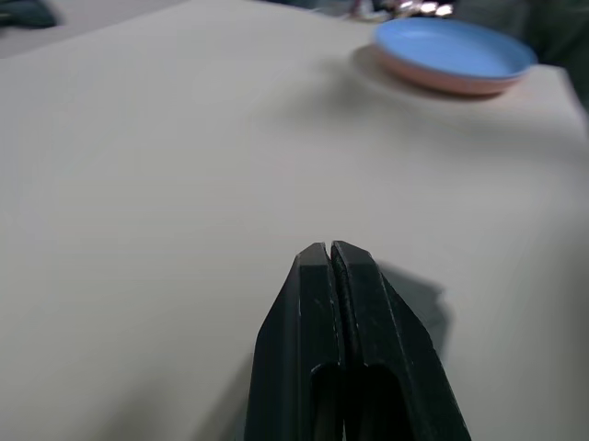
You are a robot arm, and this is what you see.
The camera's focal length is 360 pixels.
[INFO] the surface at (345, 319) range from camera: 3 in
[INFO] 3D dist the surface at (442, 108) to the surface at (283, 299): 14 in
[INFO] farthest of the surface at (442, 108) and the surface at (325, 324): The surface at (442, 108)
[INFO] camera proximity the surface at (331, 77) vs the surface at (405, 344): The surface at (405, 344)
